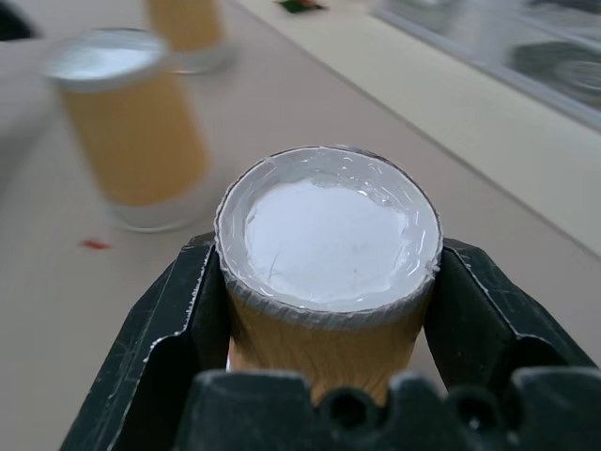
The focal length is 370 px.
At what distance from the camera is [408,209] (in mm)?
89

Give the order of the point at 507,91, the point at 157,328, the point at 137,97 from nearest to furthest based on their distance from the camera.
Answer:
1. the point at 157,328
2. the point at 137,97
3. the point at 507,91

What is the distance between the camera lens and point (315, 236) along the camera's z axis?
8.4 centimetres

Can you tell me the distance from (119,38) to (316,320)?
0.187 metres

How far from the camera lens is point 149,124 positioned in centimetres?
17.5

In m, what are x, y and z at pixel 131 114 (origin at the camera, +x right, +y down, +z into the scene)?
(-0.075, -0.050, 0.170)

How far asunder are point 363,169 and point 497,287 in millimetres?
42

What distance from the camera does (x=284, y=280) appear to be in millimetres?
74

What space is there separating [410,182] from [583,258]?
16.4 centimetres

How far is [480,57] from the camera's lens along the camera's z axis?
0.338m

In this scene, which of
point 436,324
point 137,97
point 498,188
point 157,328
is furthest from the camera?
point 498,188

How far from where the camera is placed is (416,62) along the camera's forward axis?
0.354 m

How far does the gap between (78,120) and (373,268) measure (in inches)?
6.33

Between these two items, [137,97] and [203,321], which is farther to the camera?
[137,97]

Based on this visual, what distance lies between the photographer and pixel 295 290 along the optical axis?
73mm

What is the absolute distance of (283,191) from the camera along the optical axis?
9.2 cm

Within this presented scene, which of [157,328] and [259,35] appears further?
[259,35]

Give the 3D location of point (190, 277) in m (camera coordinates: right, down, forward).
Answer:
(-0.020, 0.010, 0.071)

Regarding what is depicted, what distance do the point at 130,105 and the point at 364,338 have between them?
15.1 cm

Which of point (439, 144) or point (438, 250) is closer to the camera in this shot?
point (438, 250)

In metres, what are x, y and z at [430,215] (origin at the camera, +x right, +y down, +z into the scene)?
(0.031, -0.002, 0.087)

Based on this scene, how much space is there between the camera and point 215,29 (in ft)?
1.062

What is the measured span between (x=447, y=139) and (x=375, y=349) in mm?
232
